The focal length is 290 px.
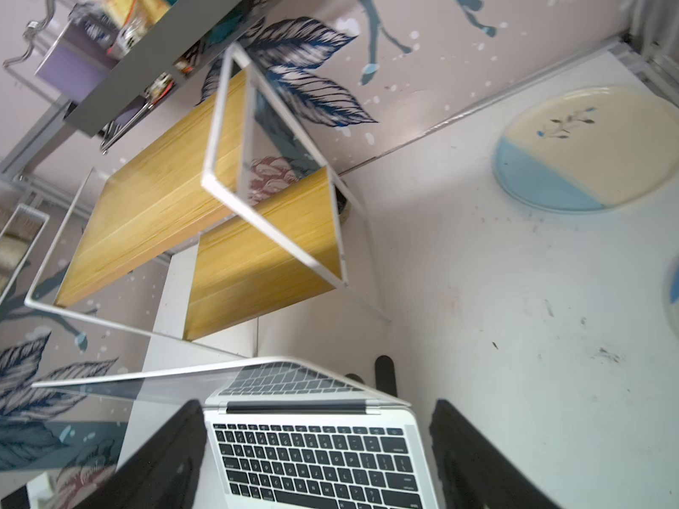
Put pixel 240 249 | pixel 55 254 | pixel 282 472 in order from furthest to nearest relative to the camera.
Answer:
pixel 55 254, pixel 240 249, pixel 282 472

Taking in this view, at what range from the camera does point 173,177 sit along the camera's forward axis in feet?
0.964

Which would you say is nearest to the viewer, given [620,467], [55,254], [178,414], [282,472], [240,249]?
[178,414]

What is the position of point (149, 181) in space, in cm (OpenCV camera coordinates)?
(-22.8, -8.2, 32.2)

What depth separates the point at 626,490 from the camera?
0.988 ft

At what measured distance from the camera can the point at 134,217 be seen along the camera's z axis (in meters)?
0.298

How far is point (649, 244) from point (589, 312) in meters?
0.103

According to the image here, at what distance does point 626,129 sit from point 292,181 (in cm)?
60.3

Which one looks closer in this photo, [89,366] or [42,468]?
[42,468]

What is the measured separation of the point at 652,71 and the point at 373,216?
18.22 inches

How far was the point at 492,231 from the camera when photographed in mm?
462

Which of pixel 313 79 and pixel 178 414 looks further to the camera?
pixel 313 79

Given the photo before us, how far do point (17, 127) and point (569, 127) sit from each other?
1.024m

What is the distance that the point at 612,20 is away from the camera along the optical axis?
516 mm

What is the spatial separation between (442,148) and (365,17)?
25.4 cm

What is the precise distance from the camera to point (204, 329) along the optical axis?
17.01 inches

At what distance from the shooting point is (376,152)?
0.685m

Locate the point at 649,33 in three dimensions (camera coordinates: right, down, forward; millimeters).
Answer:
(486, -326, 487)

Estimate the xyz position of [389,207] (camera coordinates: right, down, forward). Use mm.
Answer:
(96, -87, 571)

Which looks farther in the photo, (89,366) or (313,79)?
(89,366)

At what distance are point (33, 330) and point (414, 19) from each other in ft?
3.220

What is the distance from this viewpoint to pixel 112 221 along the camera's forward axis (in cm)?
33.0

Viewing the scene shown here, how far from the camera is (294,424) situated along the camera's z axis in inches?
13.93
